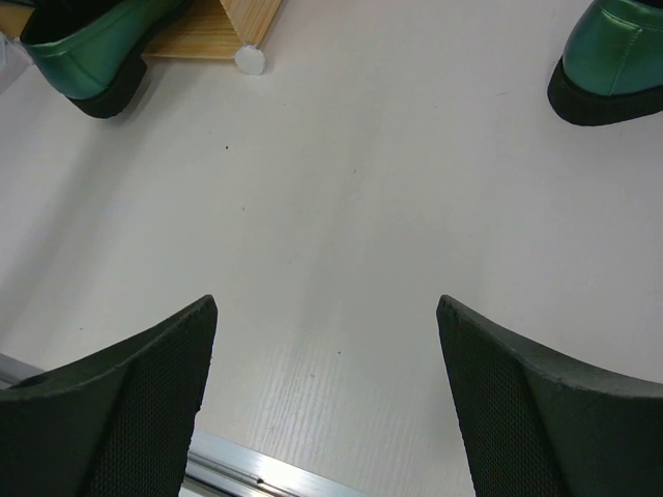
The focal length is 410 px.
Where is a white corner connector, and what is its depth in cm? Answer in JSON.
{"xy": [250, 58], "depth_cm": 47.6}
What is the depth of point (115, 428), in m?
0.08
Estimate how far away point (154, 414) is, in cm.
9.7
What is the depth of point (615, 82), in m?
0.32
